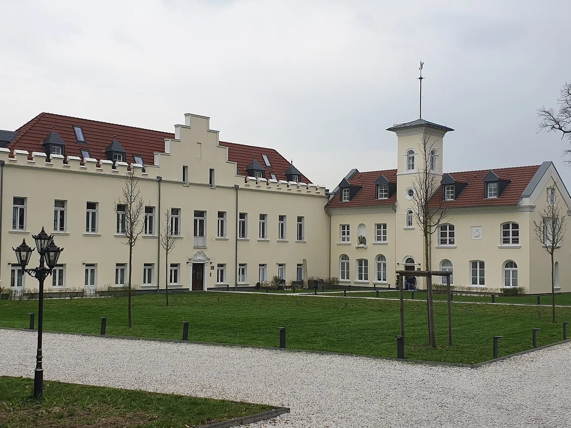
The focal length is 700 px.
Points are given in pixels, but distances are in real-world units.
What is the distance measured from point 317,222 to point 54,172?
22648 mm

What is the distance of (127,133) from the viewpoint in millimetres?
48281

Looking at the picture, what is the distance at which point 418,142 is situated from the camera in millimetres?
49411

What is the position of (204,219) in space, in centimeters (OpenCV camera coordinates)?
(-572, 38, 4920)

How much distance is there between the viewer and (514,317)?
91.6 ft

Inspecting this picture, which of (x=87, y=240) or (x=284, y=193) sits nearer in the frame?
(x=87, y=240)

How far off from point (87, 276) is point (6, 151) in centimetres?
889

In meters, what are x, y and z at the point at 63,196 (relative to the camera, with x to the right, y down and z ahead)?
(-13.21, -1.02, 41.60)

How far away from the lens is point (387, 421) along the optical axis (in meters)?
10.7

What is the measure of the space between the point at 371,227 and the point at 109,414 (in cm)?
4445

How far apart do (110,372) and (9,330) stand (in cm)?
877

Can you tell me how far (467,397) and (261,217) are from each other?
41038mm

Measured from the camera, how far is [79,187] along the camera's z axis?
139 feet

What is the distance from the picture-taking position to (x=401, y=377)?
14290 mm

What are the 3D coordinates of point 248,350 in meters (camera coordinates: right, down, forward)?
(-0.95, 3.48, 17.86)

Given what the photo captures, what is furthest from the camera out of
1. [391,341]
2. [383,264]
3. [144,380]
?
[383,264]

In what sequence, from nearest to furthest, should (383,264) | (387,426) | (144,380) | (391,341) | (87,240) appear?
(387,426) → (144,380) → (391,341) → (87,240) → (383,264)

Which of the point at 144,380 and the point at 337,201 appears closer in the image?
the point at 144,380

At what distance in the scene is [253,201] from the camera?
2051 inches

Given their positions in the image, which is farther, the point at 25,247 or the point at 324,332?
the point at 324,332

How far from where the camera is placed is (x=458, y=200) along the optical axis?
161 ft

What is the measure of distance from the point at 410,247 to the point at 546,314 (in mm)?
21573

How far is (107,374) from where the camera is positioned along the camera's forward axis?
14.3 meters
